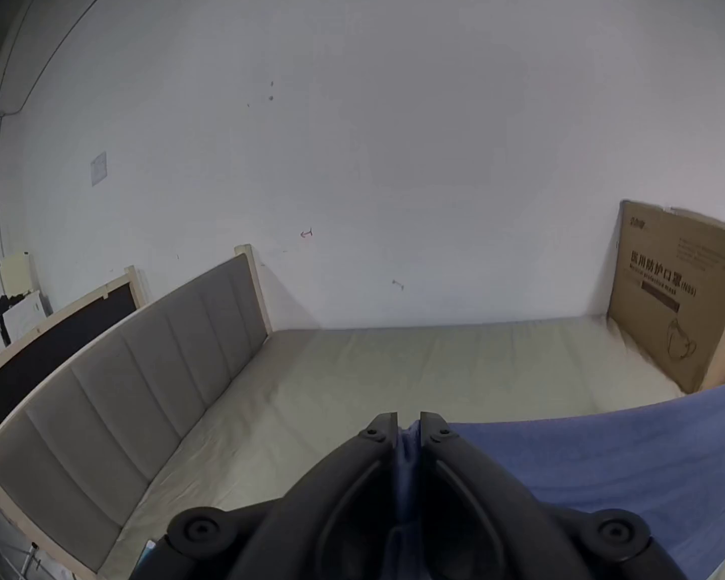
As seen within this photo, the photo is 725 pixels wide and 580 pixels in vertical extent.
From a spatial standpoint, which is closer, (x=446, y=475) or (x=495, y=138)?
(x=446, y=475)

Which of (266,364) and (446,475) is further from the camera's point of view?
(266,364)

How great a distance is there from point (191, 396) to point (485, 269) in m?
1.071

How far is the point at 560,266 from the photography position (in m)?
0.914

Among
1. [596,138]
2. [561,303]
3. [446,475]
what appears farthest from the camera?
[561,303]

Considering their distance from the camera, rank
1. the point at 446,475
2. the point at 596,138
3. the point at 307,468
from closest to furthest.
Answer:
the point at 446,475, the point at 307,468, the point at 596,138

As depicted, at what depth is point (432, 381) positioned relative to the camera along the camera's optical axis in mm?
771

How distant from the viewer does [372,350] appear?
976 millimetres

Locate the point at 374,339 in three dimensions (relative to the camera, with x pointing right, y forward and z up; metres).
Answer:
(0.042, 1.049, -0.181)

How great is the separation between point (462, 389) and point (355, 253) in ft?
2.013

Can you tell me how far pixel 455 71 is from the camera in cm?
75.2

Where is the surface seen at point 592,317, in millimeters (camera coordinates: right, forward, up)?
(934, 907, -113)

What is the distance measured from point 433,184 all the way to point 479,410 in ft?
2.401

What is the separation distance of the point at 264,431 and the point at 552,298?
110.4cm

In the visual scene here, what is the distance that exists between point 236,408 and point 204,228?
0.799m

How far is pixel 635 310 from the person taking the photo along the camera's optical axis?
2.378 ft

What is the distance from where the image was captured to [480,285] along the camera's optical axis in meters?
1.007

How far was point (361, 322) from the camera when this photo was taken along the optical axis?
1.158 meters

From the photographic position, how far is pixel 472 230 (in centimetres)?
94.6

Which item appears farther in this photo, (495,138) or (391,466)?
(495,138)

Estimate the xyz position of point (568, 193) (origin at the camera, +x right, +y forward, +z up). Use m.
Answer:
(0.731, 0.814, 0.363)

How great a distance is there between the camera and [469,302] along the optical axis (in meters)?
1.039

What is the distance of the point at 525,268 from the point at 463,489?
1.071m
